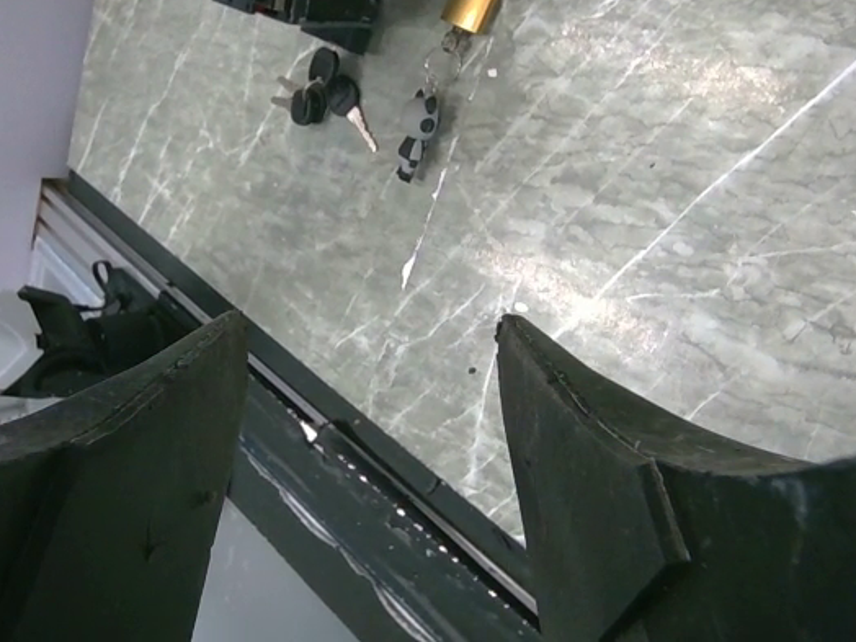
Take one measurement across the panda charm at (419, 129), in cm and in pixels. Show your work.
Real span: about 5.0 cm
Edges: (417, 168), (422, 89)
Span in the image = sqrt((422 - 417)^2 + (168 - 89)^2) = 79 px
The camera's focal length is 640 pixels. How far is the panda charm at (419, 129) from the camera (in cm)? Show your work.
Distance = focal length * real span / span in the image = 640 * 5.0 / 79 = 40.5 cm
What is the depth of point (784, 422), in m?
0.300
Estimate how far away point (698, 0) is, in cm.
31.6
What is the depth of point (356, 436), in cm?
48.4
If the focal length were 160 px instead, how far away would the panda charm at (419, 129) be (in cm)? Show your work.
Distance = focal length * real span / span in the image = 160 * 5.0 / 79 = 10.1 cm
